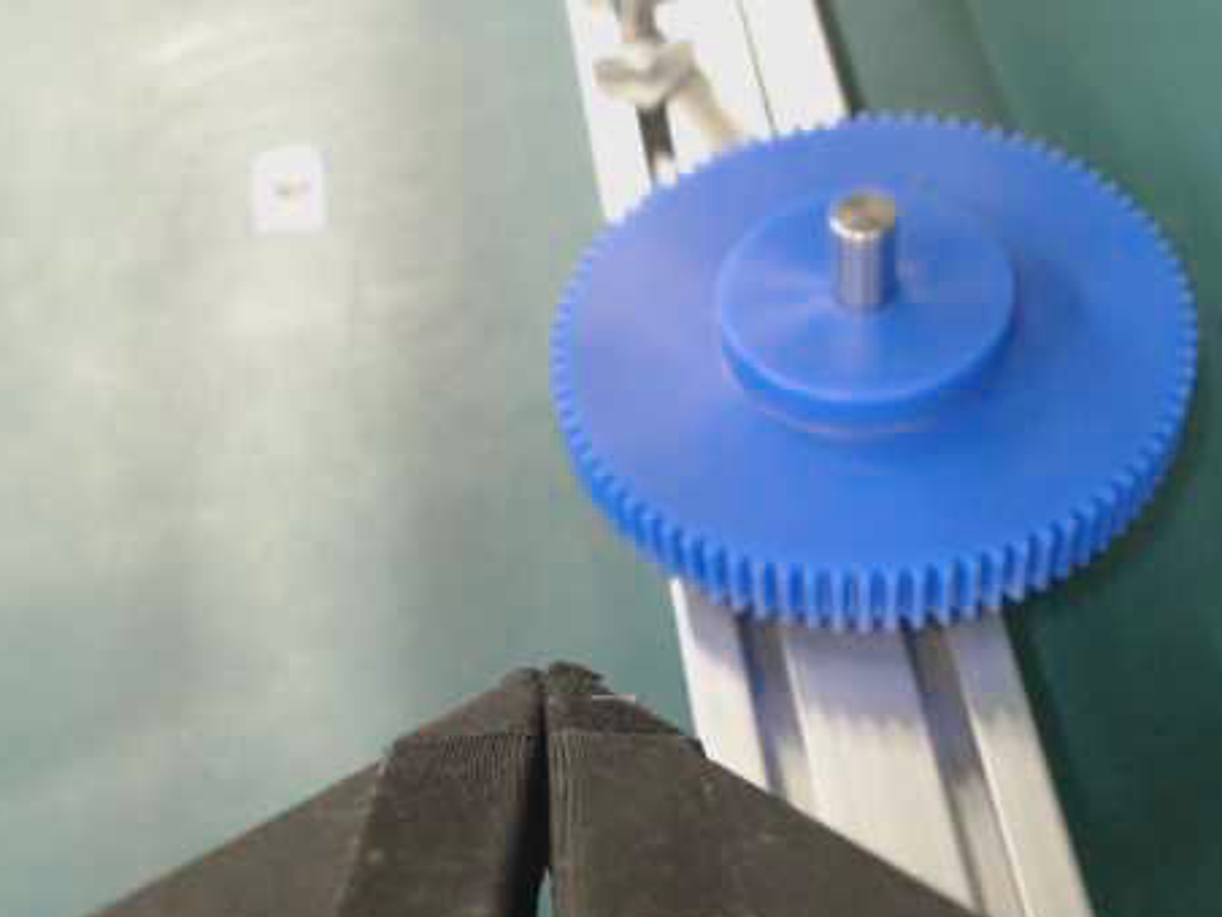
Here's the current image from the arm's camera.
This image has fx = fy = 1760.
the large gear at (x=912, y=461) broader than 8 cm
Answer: Yes.
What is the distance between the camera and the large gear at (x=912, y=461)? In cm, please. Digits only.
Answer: 31.0
